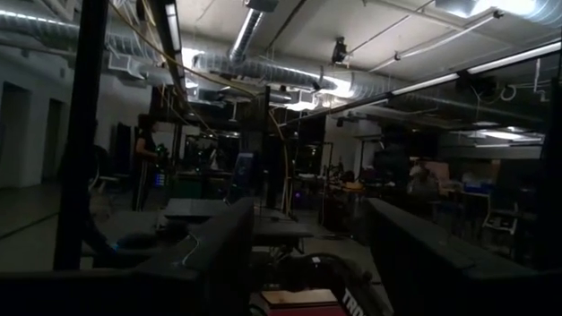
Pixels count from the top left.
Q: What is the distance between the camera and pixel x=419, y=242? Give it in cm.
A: 7.2 centimetres
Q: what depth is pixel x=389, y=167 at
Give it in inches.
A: 189.1 inches
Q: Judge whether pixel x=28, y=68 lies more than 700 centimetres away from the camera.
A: no
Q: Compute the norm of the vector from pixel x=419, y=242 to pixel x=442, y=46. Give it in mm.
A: 4502 millimetres
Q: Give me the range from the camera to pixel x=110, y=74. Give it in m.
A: 4.657 metres
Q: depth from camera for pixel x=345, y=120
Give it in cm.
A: 551.4 centimetres
